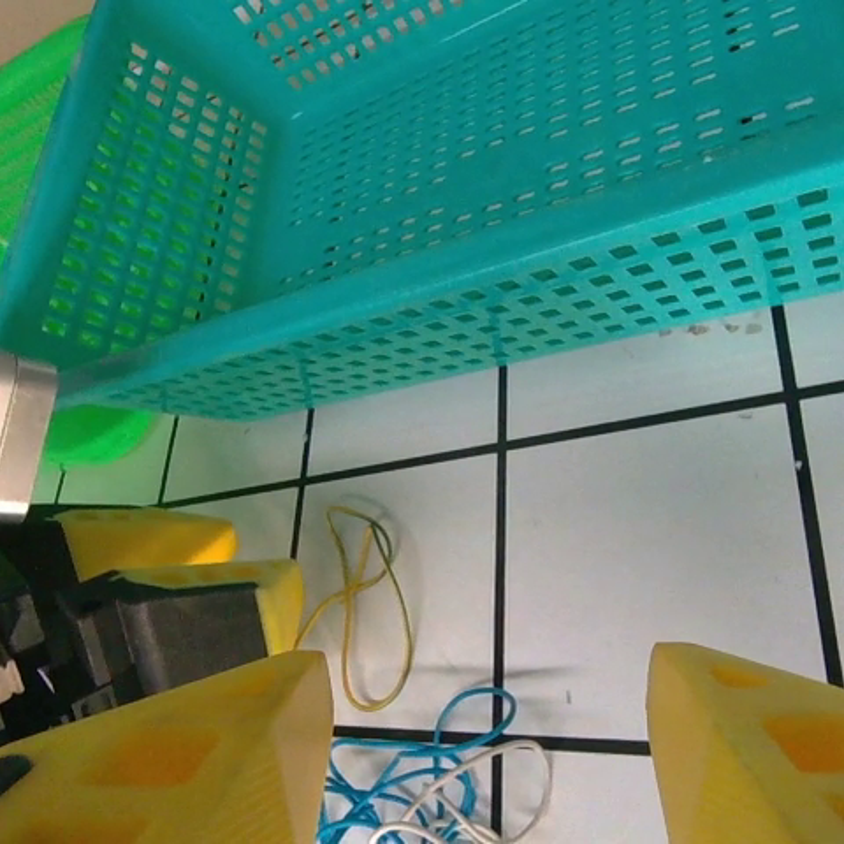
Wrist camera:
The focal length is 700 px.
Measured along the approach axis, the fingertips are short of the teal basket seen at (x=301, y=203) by 31.9 cm.
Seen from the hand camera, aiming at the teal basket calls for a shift up.
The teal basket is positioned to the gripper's left.
